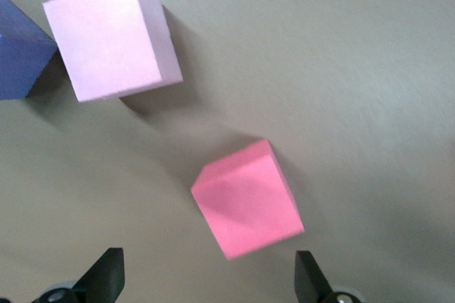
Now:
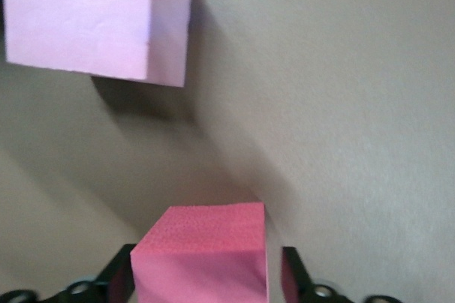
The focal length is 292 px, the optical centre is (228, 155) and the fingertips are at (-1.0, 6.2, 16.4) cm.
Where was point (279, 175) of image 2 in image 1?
[270, 115]
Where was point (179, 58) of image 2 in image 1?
[174, 61]
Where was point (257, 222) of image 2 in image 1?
[265, 148]
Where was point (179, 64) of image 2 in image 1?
[175, 66]
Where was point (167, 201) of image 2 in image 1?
[201, 162]
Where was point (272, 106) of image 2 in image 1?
[248, 70]
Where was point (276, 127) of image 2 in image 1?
[256, 83]
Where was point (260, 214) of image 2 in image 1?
[267, 144]
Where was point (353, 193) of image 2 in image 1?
[325, 107]
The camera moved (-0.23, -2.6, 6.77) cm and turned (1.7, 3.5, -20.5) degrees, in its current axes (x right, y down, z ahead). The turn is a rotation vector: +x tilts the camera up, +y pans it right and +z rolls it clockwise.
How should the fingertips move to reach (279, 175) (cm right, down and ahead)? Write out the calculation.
In image 1: (270, 115)
Lens distortion: small
Corrected for the turn = (270, 115) rotated by (-1.7, -3.5, 20.5) degrees = (262, 138)
Parallax in y = 138 - 175 = -37 px
Pixels from centre = 138 - 155 = -17 px
Depth = (focal length * move down - pixels from centre * move ahead) / parallax = (292 * (-2.6) - (-17) * 6.77) / (-37) = (-759.2 - (-115.09)) / (-37) = -644.11 / (-37) = 17.4 cm
Right of the camera = (x - centre x) * depth / focal length = (279 - 228) * 17.4 / 292 = 3.0 cm
Down from the camera = (y - centre y) * depth / focal length = (175 - 155) * 17.4 / 292 = 1.2 cm
Offset = (right, down, depth) - fingertips = (3.0, 1.2, 17.4) - (-1.0, 6.2, 16.4) = (4.0, -5.0, 1.0) cm
Is that point where the fingertips would close? no
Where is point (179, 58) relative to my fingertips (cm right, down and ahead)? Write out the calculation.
In image 1: (174, 61)
Lens distortion: small
Corrected for the turn = (174, 61) rotated by (-1.7, -3.5, 20.5) degrees = (191, 53)
Parallax in x = 191 - 179 = 12 px
Pixels from centre = 191 - 228 = -37 px
Depth = (focal length * move right - pixels from centre * move ahead) / parallax = (292 * (-0.23) - (-37) * 6.77) / 12 = (-67.16 - (-250.49)) / 12 = 183.33 / 12 = 15.3 cm
Right of the camera = (x - centre x) * depth / focal length = (179 - 228) * 15.3 / 292 = -2.6 cm
Down from the camera = (y - centre y) * depth / focal length = (58 - 155) * 15.3 / 292 = -5.1 cm
Offset = (right, down, depth) - fingertips = (-2.6, -5.1, 15.3) - (-1.0, 6.2, 16.4) = (-1.6, -11.3, -1.1) cm
Is that point where the fingertips would close? no
